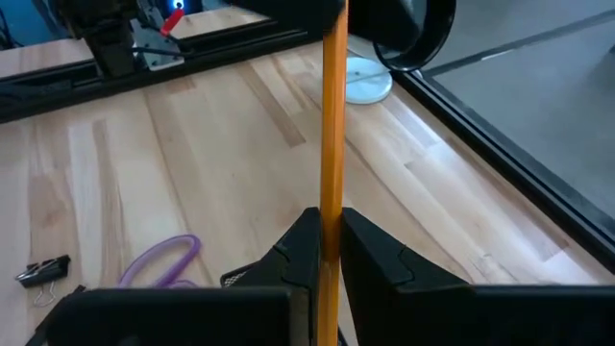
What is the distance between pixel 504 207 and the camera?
0.34 meters

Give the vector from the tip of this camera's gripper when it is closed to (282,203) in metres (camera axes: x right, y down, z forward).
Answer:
(-0.036, 0.016, 0.229)

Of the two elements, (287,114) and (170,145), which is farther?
(287,114)

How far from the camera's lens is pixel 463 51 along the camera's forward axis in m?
2.12

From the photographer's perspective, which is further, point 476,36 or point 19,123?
point 476,36

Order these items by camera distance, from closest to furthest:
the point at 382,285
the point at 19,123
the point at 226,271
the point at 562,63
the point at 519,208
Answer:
1. the point at 382,285
2. the point at 226,271
3. the point at 519,208
4. the point at 19,123
5. the point at 562,63

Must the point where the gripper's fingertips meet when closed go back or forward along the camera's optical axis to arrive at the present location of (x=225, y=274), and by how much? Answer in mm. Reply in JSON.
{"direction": "forward", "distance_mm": 176}

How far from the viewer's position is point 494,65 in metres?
2.03

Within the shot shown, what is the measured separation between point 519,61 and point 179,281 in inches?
98.57

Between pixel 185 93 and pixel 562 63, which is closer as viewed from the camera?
pixel 185 93

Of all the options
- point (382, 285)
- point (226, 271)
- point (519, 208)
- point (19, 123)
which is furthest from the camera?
point (19, 123)

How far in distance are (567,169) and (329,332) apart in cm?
188.8

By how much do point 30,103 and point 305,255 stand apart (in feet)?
1.64

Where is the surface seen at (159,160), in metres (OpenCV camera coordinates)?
(-0.174, -0.013, 0.369)

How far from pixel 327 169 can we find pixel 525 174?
0.36 meters

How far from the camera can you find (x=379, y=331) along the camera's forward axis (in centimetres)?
7.3

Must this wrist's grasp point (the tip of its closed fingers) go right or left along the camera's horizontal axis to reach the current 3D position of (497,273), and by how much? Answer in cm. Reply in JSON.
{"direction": "right", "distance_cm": 17.4}

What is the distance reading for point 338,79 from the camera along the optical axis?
3.65 inches

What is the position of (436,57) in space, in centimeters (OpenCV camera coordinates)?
(86.7, -75.4, 205.9)

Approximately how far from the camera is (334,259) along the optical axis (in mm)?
102

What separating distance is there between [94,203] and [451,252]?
1.222ft

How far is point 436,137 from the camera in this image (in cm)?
40.7

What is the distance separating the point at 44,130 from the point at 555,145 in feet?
6.65

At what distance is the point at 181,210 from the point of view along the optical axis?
32.8 cm

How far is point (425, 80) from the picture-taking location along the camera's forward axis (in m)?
0.46

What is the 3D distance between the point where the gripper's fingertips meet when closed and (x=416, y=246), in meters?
0.23

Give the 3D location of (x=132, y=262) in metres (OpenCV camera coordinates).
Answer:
(-0.163, 0.086, 0.291)
